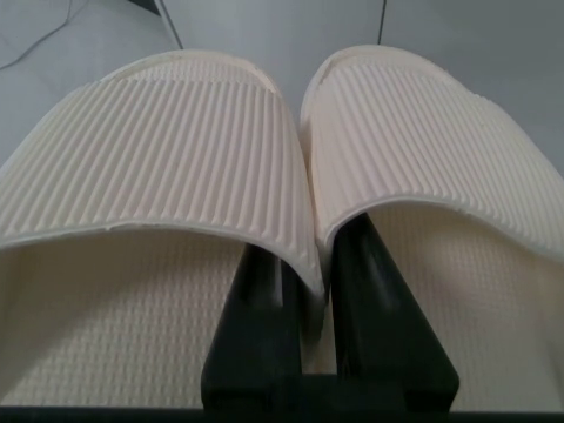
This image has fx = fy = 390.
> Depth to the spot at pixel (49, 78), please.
40.0 inches.
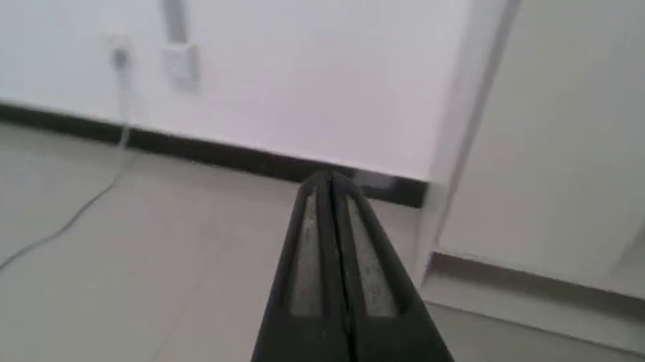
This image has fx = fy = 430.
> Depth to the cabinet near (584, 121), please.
19.7 inches.
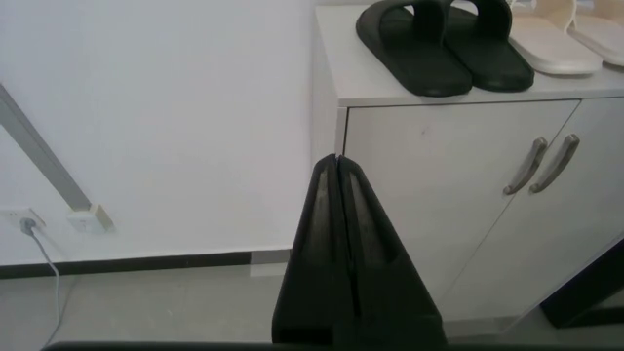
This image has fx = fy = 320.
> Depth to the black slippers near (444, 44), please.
13.7 inches.
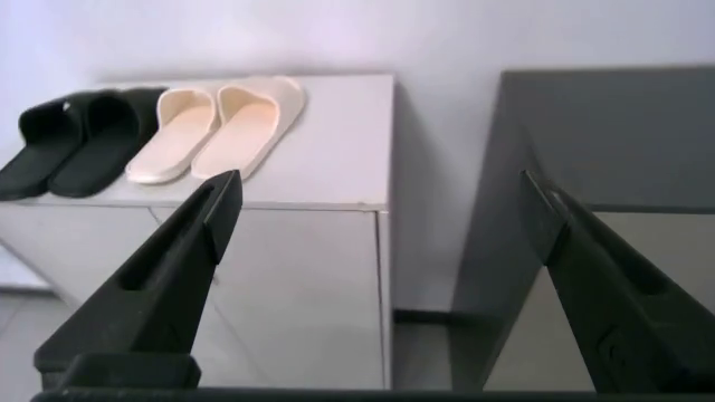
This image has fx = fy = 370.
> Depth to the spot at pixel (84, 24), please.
22.0 inches.
